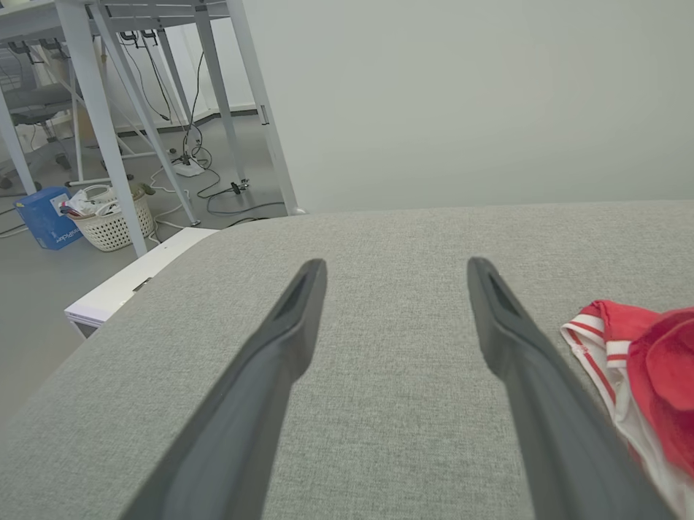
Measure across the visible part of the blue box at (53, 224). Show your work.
True size ≈ 22.0 cm
Endpoints: (38, 192), (64, 246)
Apparent size = sqrt((64 - 38)^2 + (246 - 192)^2) = 60 px
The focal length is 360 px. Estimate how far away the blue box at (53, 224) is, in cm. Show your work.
Depth = focal length * true size / apparent size = 360 * 22.0 / 60 = 132.0 cm
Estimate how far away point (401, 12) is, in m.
0.53
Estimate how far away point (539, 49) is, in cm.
52.1
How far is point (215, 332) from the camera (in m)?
0.30
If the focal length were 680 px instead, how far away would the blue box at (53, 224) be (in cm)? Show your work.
Depth = focal length * true size / apparent size = 680 * 22.0 / 60 = 249.3 cm
